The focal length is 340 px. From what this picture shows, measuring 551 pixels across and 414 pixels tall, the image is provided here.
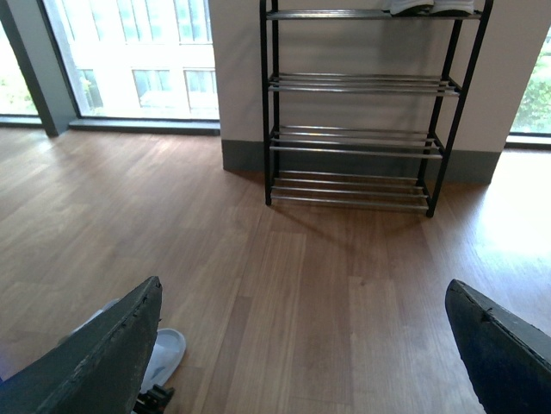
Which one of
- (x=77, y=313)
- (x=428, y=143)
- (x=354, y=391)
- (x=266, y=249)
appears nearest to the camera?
(x=354, y=391)

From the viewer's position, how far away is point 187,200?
3.653 feet

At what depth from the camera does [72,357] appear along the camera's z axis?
0.067 meters

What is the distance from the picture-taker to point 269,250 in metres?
0.901

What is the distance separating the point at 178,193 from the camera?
1.152 meters

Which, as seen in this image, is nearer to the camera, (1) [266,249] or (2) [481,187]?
(1) [266,249]

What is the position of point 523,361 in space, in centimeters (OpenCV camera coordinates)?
(5.2, 3.2, 7.2)

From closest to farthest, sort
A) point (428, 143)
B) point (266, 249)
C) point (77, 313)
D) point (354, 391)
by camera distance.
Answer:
1. point (354, 391)
2. point (77, 313)
3. point (266, 249)
4. point (428, 143)

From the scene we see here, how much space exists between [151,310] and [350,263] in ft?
2.643

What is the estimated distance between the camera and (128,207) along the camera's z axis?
107.9 centimetres

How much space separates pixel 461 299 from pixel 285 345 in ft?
2.047

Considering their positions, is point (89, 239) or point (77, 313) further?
point (89, 239)

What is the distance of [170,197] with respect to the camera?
3.707 feet

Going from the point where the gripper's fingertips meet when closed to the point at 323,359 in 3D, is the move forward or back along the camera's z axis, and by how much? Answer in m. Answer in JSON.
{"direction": "forward", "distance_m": 0.542}

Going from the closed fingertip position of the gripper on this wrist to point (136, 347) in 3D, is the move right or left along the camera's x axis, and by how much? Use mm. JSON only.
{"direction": "left", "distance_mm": 42}

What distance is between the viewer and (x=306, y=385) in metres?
0.602

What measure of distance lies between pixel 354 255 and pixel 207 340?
41.9 cm

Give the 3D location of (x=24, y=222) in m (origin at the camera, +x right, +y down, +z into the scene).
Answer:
(-0.751, 0.035, 1.014)

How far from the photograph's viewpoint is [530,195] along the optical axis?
113.6 centimetres

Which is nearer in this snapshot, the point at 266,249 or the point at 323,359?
the point at 323,359

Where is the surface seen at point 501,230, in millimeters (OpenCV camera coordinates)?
(645, 56, 971)

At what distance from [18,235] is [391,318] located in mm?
1015

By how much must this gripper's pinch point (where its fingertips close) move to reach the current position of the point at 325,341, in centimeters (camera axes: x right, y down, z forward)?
(8.9, 23.5, 57.3)

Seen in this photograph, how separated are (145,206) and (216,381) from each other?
25.58 inches

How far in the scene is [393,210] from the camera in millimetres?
1069

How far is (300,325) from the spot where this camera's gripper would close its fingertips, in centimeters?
64.2

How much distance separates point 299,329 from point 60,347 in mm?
672
